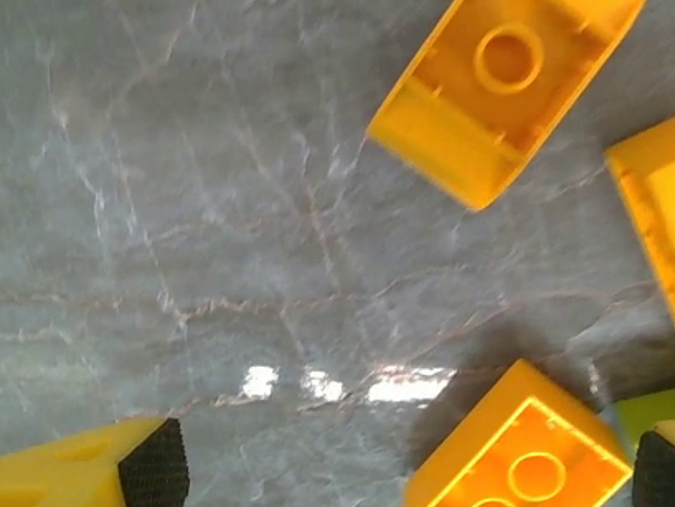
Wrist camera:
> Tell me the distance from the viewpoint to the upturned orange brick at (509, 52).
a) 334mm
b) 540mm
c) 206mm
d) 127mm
d
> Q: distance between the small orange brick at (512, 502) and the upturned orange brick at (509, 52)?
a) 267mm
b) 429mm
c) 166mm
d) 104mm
d
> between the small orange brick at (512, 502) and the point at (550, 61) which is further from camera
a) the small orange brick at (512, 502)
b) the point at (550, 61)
a
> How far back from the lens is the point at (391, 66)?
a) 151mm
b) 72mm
a
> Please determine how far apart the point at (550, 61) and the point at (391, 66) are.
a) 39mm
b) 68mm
a
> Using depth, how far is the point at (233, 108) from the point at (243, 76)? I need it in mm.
8mm
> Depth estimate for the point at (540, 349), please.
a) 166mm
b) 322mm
a
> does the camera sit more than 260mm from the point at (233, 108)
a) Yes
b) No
b
